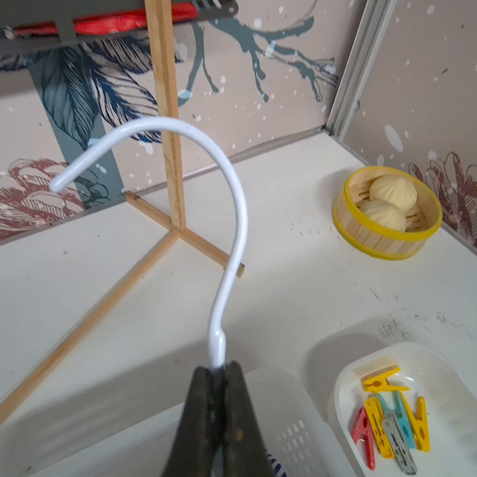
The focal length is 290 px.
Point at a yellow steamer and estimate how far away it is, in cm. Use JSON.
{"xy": [379, 252], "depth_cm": 50.4}
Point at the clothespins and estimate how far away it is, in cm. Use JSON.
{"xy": [389, 420], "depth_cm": 34.6}
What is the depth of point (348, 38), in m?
0.671
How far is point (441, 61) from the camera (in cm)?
53.9
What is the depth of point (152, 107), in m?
0.569
